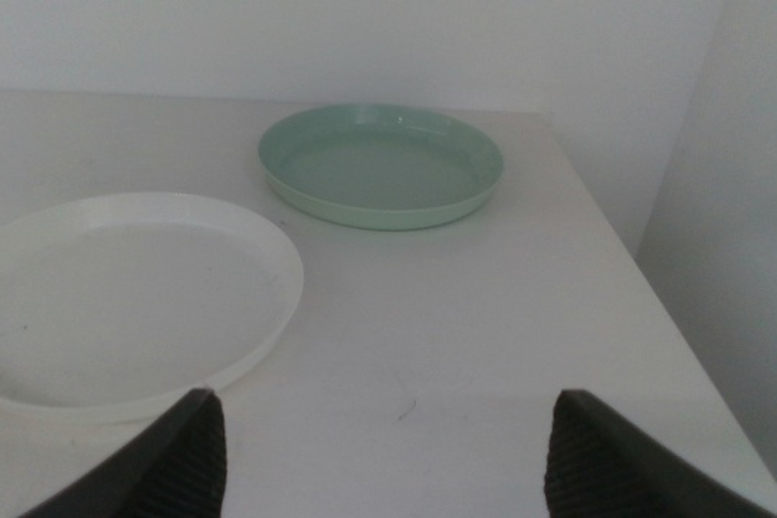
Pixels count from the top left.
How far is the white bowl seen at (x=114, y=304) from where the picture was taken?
37 cm
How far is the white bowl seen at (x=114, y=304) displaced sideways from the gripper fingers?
Left: 14 cm
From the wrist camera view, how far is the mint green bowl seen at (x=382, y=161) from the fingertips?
43 cm
